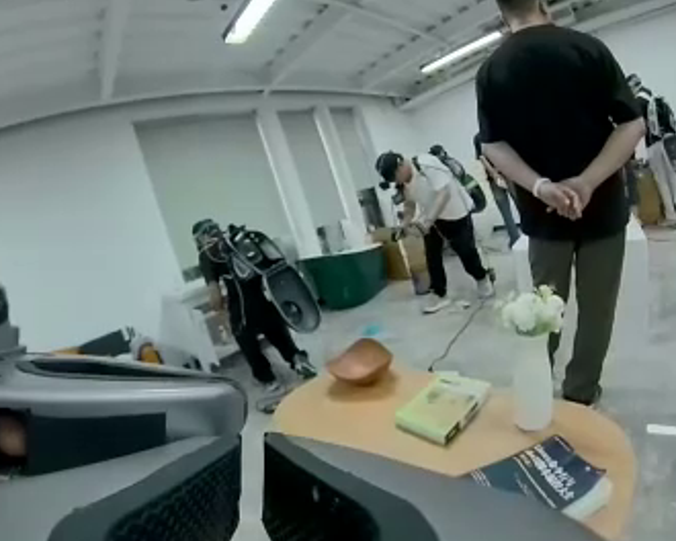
How much more distant from the viewpoint is point (154, 207) than point (535, 285)? Report lengths in meters.
1.26 metres
Okay, how far behind point (384, 19) does point (298, 148) sit? Report lengths in meters.
1.17 metres
Hey, which is nearer the camera, point (150, 265) or point (216, 388)?
point (216, 388)
From the viewpoint of this shot, is point (445, 417) under 0.34 metres away?
no
Please compute the straight-line distance between point (150, 265) and point (298, 148). Report lengths in meters.
2.42 metres
